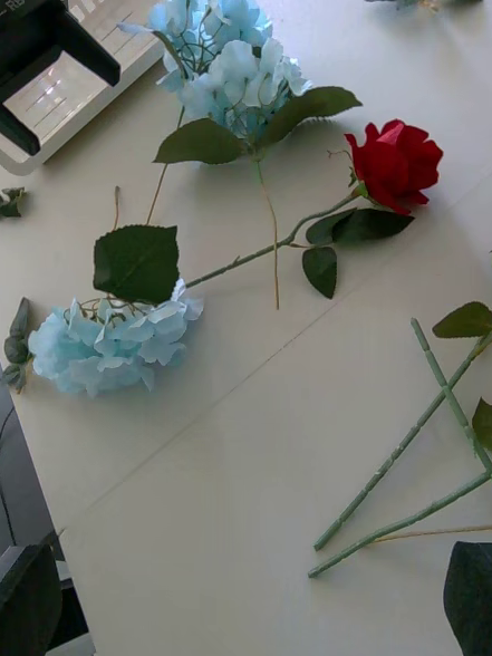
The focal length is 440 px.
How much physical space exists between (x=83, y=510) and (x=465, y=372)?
38.2 centimetres

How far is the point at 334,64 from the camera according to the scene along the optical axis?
1.730ft

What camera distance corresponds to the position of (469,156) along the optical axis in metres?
0.415

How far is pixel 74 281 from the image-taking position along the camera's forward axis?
565mm

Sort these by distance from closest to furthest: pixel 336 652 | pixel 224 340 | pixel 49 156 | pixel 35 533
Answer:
pixel 336 652
pixel 224 340
pixel 49 156
pixel 35 533

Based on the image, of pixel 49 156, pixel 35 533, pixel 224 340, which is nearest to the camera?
pixel 224 340

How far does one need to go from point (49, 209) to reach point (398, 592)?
25.10 inches

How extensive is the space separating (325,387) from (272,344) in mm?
68

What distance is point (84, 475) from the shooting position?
451 mm

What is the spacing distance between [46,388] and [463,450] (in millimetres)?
444

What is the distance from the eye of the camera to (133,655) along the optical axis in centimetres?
36.4

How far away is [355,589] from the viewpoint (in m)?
0.320

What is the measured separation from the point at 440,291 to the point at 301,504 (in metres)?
0.216

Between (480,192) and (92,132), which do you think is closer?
(480,192)

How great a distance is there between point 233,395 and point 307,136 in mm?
305

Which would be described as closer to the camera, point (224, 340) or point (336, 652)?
point (336, 652)

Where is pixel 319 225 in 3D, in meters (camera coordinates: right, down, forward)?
(0.074, -0.103, 0.448)

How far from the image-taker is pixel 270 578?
345 millimetres

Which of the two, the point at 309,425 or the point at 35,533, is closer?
the point at 309,425

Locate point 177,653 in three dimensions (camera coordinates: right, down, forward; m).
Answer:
(-0.056, 0.269, 0.351)

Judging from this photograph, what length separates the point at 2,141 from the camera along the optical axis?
644 millimetres

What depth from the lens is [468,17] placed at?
0.475m

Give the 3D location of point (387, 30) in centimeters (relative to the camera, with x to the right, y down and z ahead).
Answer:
(16.4, -34.4, 51.4)
